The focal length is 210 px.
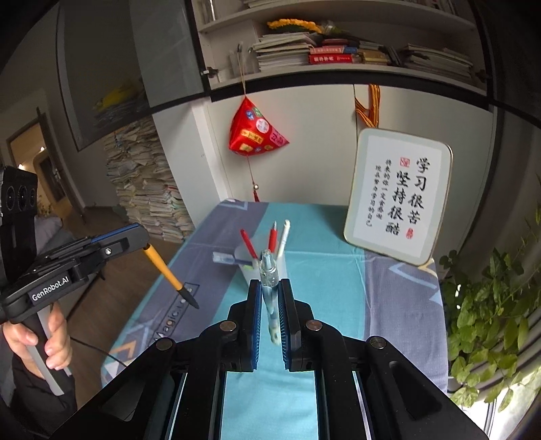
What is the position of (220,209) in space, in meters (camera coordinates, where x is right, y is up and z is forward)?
(-0.148, 0.066, 0.622)

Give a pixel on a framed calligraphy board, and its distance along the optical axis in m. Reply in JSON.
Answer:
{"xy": [401, 200], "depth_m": 0.332}

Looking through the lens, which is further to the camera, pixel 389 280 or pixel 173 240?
pixel 173 240

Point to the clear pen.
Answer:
(269, 281)

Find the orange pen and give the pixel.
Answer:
(166, 271)

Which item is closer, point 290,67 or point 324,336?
point 324,336

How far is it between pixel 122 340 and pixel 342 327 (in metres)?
0.42

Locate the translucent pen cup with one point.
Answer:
(282, 267)

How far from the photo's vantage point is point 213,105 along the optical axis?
0.66 metres

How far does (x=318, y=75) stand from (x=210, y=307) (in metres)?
0.69

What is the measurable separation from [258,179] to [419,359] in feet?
2.51

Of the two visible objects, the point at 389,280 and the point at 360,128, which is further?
the point at 360,128

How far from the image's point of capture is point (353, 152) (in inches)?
23.99

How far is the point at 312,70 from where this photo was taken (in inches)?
19.29

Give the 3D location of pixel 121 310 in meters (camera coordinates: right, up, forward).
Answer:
(-0.913, -0.494, 0.985)

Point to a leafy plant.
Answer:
(484, 305)

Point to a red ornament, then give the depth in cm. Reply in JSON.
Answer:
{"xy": [255, 132], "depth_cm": 57.2}

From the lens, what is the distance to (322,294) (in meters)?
0.34

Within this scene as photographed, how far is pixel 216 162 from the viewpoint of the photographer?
0.80 meters

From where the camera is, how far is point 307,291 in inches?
13.89

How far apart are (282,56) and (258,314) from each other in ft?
2.47

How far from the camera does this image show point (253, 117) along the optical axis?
569 mm

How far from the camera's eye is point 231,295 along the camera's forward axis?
371mm
